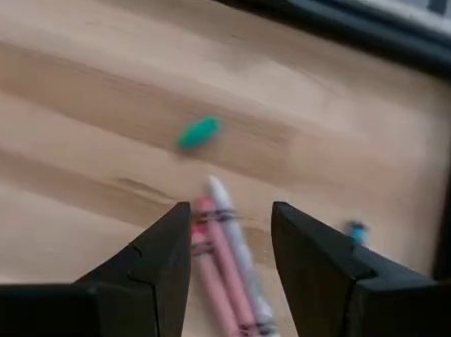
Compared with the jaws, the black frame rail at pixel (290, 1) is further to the right in the image.
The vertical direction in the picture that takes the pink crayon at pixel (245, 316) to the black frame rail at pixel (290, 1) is up.
